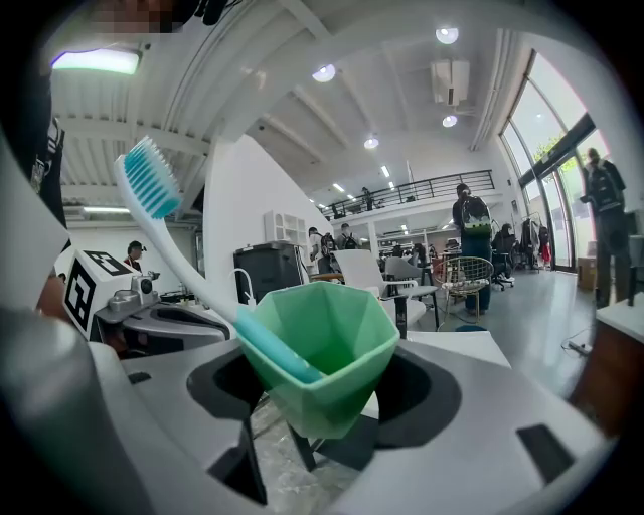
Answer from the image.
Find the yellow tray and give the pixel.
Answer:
can't see any yellow tray
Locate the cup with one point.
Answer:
column 322, row 348
